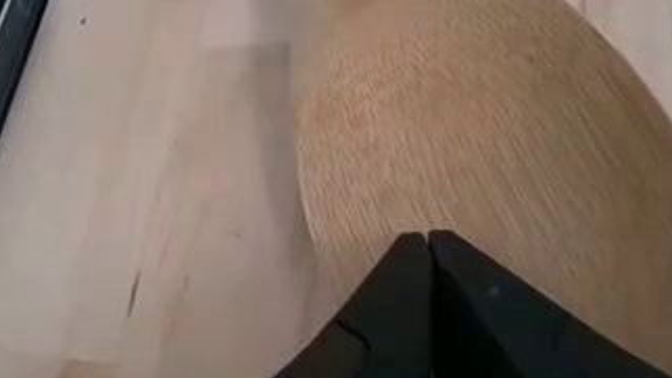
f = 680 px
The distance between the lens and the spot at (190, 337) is 9.4 cm.
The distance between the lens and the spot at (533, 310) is 7.6 cm.
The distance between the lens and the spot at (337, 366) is 6.5 cm.
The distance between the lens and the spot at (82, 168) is 10.7 cm.
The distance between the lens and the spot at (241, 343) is 9.2 cm.
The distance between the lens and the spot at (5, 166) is 11.1 cm.
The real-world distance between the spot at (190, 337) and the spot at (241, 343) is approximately 0.7 cm.
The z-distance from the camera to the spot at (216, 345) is 9.3 cm.
